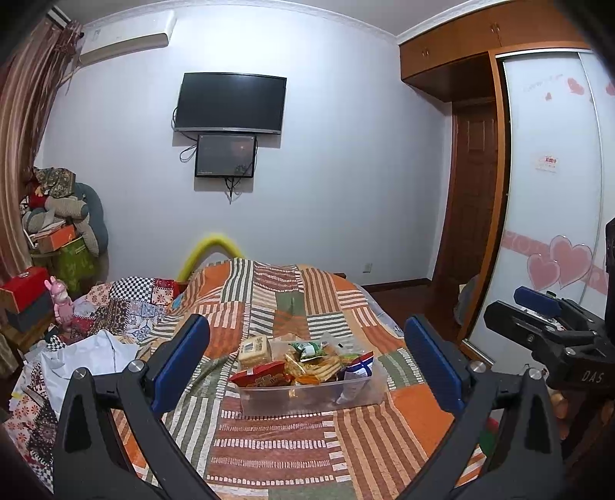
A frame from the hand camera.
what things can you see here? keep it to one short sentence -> a bed, a clear bin of snack packets, two wall screens, an air conditioner, a curtain, a wardrobe with hearts on it, a wooden door and some gripper arms.
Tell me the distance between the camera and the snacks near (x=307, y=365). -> 39.0 cm.
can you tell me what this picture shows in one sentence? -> a bedroom seen from between robot gripper arms, with a clear bin full of packaged snacks sitting on a bed with a colorful patchwork-style cover.
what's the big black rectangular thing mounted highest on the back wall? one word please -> tv
